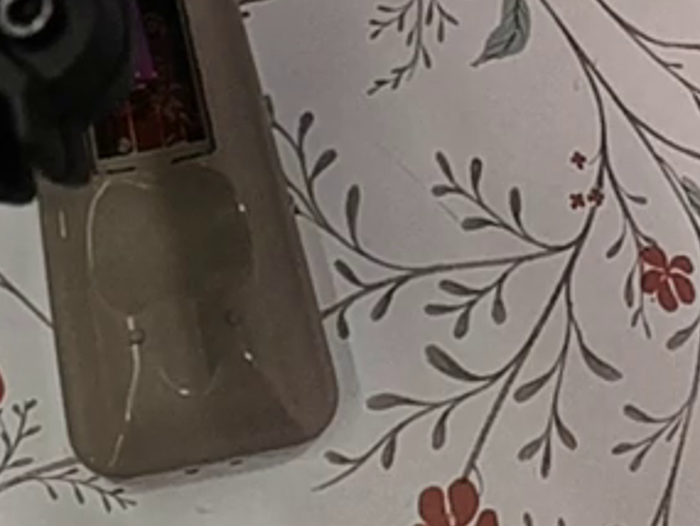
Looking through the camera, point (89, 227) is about 14.8 cm away.
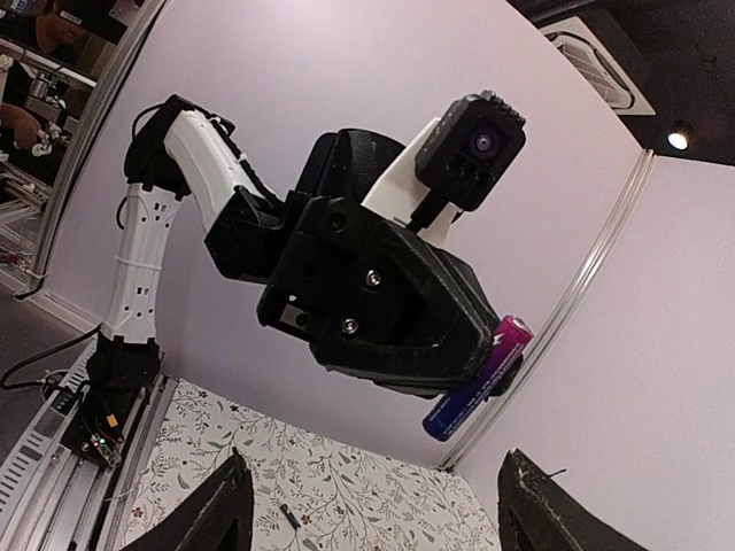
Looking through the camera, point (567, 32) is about 193.6 cm away.
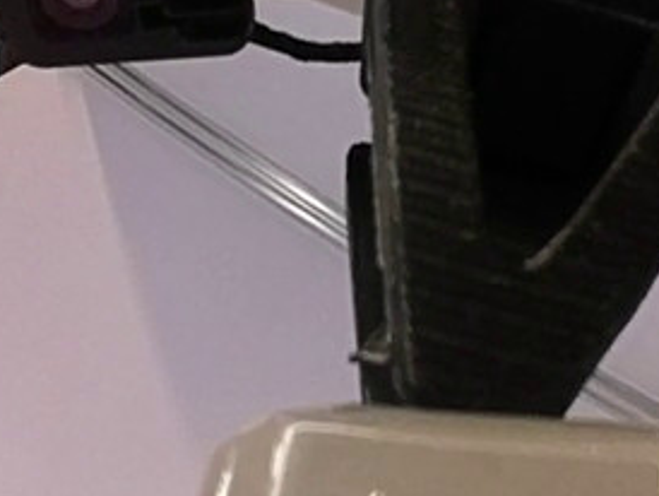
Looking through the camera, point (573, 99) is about 10.2 cm away.
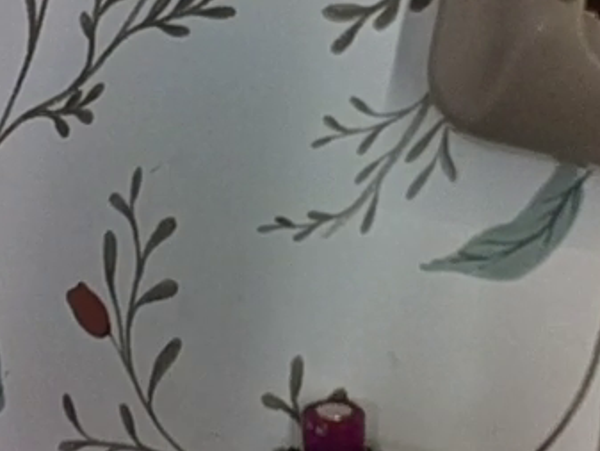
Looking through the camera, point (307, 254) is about 10.0 cm away.
